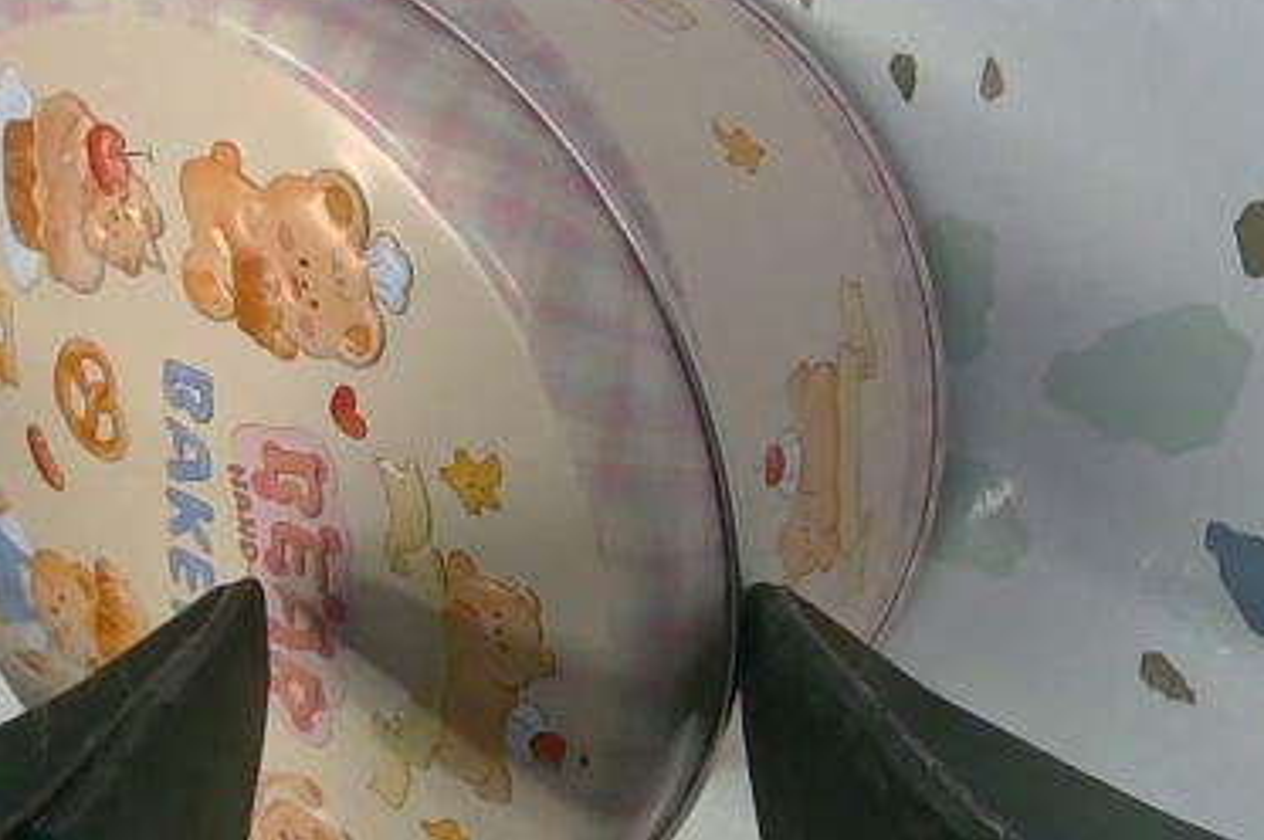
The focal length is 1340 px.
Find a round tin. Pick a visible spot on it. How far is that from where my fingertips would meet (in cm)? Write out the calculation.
Where the fingertips would meet: pixel (499, 618), depth ≈ 14.9 cm
Round tin: pixel (459, 292), depth ≈ 12.3 cm
Forward = object depth − fingertip depth = 12.3 − 14.9 = -2.6 cm
Right of the fingertips ≈ -0.3 cm
Down from the fingertips ≈ -3.3 cm
Straight-line distance = √(forward² + right² + down²) = √((-2.6)² + (-0.3)² + (-3.3)²) = 4.2 cm
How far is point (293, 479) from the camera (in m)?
0.15
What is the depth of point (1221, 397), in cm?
16.0
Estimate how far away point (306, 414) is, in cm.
14.1
